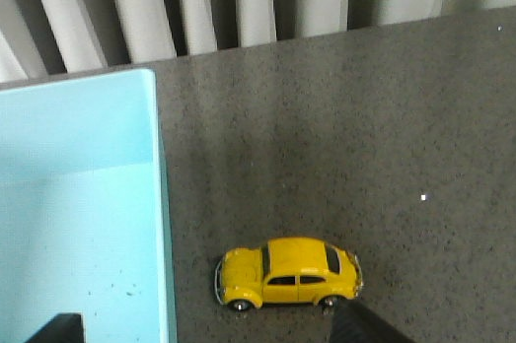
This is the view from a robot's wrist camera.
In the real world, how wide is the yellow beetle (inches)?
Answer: 2.0 in
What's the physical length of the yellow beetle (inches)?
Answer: 4.4 in
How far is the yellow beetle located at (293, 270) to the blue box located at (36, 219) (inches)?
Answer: 10.3 in
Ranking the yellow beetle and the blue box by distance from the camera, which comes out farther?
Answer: The blue box
